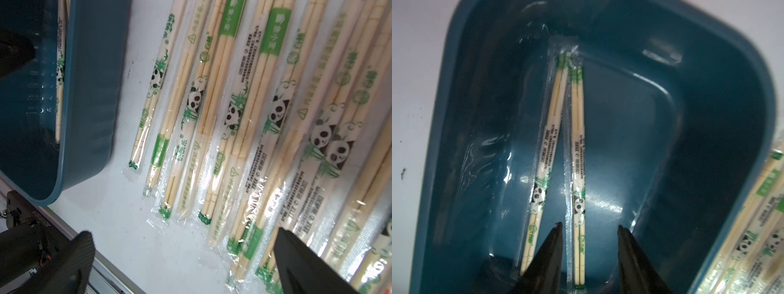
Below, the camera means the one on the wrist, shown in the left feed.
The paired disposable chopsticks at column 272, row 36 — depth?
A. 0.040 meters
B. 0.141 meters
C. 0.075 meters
B. 0.141 meters
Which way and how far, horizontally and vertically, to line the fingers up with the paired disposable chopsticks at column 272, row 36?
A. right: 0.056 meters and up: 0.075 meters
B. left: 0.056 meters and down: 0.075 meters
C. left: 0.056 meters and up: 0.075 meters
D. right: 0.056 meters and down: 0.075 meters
A. right: 0.056 meters and up: 0.075 meters
